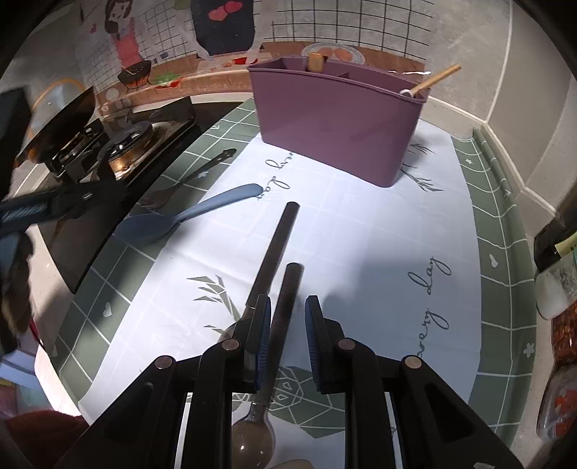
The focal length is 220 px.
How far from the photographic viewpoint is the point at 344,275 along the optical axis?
0.168 metres

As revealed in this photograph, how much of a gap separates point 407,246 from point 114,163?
41.2 cm

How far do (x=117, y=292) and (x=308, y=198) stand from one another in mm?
214

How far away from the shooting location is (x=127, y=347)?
0.138 meters

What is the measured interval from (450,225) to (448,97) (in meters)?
0.281

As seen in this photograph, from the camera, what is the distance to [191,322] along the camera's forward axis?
0.501ft

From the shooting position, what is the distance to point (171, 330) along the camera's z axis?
14.9 cm

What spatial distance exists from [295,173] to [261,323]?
183 millimetres

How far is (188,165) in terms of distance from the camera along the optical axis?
0.827 feet

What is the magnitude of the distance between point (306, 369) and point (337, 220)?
0.423 feet

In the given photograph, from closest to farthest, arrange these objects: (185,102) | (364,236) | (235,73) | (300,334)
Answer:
(300,334), (364,236), (185,102), (235,73)

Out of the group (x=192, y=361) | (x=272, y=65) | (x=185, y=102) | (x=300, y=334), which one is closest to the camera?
(x=192, y=361)

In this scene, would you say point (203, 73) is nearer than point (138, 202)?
No

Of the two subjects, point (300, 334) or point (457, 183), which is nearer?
point (300, 334)

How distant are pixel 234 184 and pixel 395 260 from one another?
0.180 metres

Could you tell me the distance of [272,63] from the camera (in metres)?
0.206

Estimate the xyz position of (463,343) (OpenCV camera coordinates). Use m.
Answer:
(0.143, 0.079, 0.124)

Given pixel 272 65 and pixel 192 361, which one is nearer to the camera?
pixel 192 361

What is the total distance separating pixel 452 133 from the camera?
0.959ft

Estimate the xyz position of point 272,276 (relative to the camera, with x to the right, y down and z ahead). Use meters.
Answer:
(-0.011, 0.024, 0.170)

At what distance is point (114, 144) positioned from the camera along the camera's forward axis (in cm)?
27.2

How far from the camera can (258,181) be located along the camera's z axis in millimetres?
231

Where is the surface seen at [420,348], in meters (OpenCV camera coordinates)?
(0.098, 0.076, 0.130)
